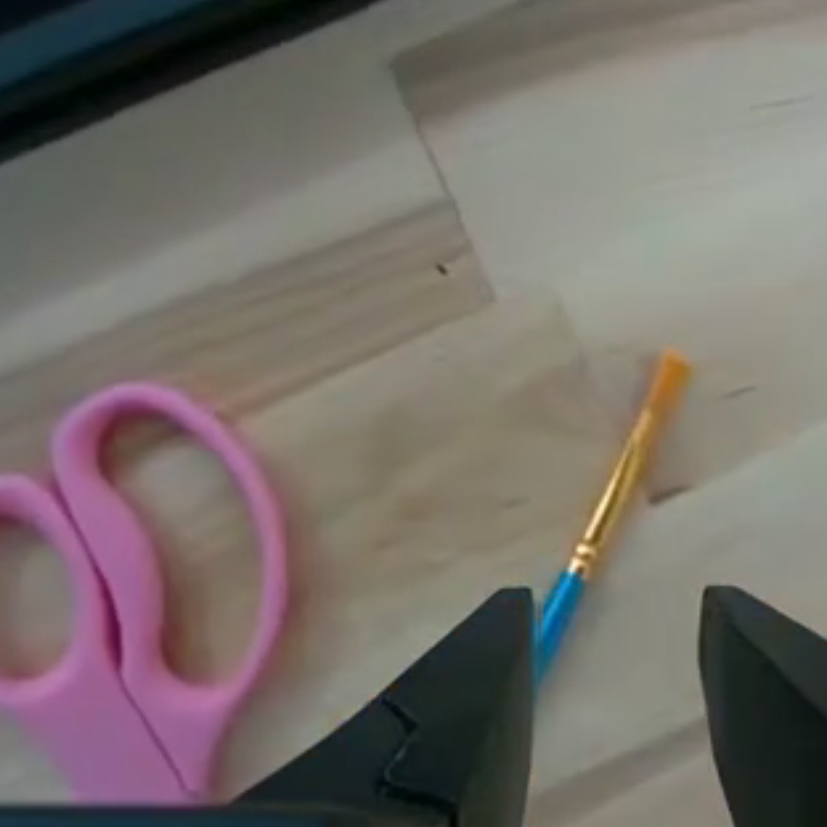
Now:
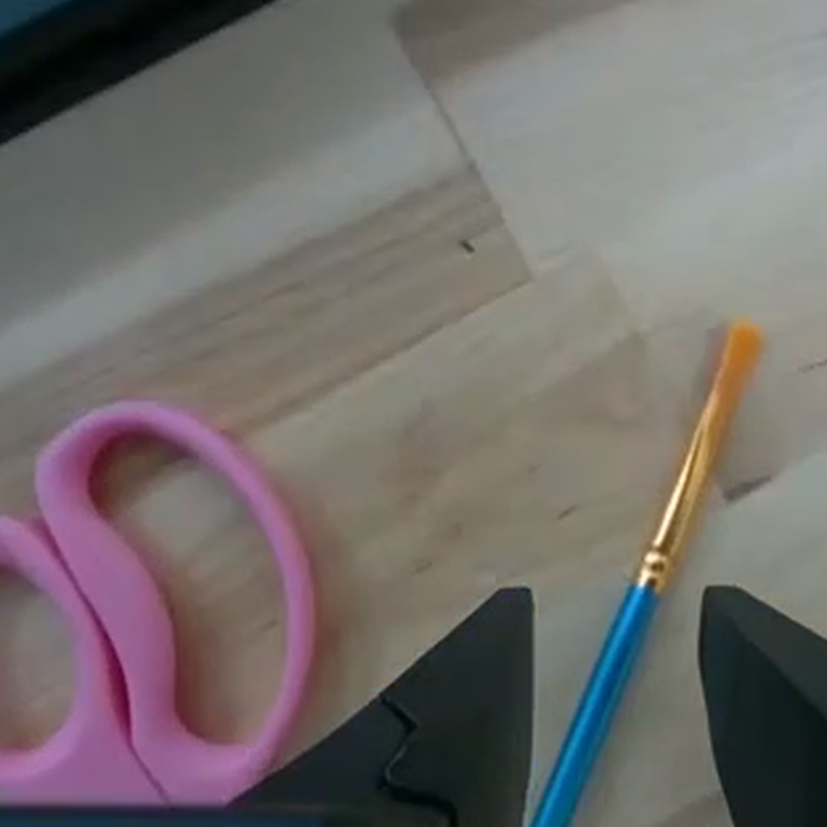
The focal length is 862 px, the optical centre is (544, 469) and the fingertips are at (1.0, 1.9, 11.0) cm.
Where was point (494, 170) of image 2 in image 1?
[468, 204]
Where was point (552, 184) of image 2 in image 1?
[518, 220]
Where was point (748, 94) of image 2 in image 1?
[696, 154]
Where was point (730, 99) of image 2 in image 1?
[680, 158]
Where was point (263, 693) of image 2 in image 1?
[239, 642]
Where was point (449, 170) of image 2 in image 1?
[429, 201]
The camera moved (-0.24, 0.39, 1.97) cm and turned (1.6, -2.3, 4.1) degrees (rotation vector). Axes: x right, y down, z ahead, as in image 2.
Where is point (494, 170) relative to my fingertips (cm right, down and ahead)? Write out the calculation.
Same point in image 1: (468, 204)
Lens distortion: small
Corrected for the turn = (468, 204) rotated by (-1.6, 2.3, -4.1) degrees = (486, 236)
Shift in y = 236 - 170 = 66 px
Pixels from centre = 236 - 469 = -233 px
Depth = (focal length × move down - pixels from centre × move ahead) / shift = (862 × 0.39 - (-233) × 1.97) / 66 = (336.18 - (-459.01)) / 66 = 795.19 / 66 = 12.0 cm
Right of the camera = (x - centre x) × depth / focal length = (494 - 544) × 12.0 / 862 = -0.7 cm
Down from the camera = (y - centre y) × depth / focal length = (170 - 469) × 12.0 / 862 = -4.2 cm
From the fingertips = (right, down, depth) - fingertips = (-0.7, -4.2, 12.0) - (1.0, 1.9, 11.0) = (-1.7, -6.1, 1.0) cm
Between the fingers? no
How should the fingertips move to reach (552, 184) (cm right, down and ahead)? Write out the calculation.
Same point in image 1: (518, 220)
Lens distortion: small
Corrected for the turn = (518, 220) rotated by (-1.6, 2.3, -4.1) degrees = (536, 247)
Shift in y = 247 - 184 = 63 px
Pixels from centre = 247 - 469 = -222 px
Depth = (focal length × move down - pixels from centre × move ahead) / shift = (862 × 0.39 - (-222) × 1.97) / 63 = (336.18 - (-437.34)) / 63 = 773.52 / 63 = 12.3 cm
Right of the camera = (x - centre x) × depth / focal length = (552 - 544) × 12.3 / 862 = 0.1 cm
Down from the camera = (y - centre y) × depth / focal length = (184 - 469) × 12.3 / 862 = -4.1 cm
From the fingertips = (right, down, depth) - fingertips = (0.1, -4.1, 12.3) - (1.0, 1.9, 11.0) = (-0.9, -6.0, 1.3) cm
Between the fingers? no
